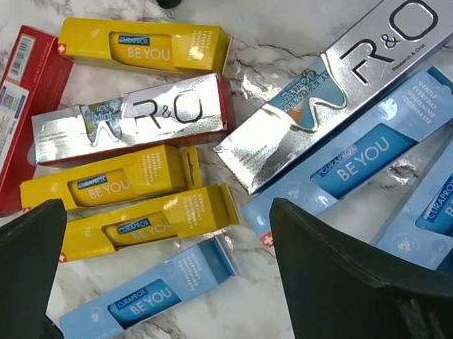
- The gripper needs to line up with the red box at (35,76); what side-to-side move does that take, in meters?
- About 0.132 m left.
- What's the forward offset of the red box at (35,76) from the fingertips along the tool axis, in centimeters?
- Still 21.9 cm.
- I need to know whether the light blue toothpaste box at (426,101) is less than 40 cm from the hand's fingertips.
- yes
